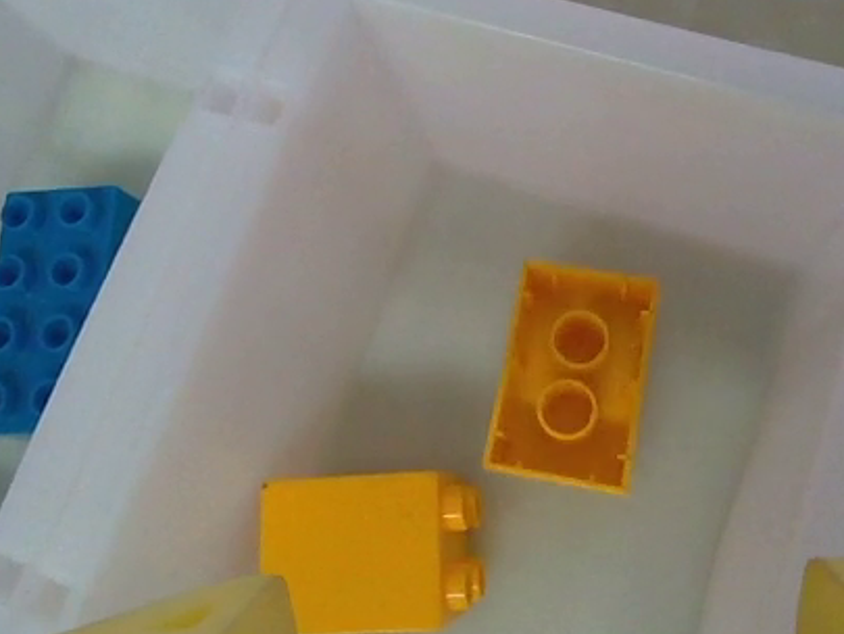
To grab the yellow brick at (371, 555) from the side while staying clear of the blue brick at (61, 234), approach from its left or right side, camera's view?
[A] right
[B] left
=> [A] right
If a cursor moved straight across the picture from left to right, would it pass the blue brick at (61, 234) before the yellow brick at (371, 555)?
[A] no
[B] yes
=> [B] yes
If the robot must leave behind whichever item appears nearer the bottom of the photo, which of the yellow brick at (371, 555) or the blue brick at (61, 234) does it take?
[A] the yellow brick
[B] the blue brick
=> [B] the blue brick
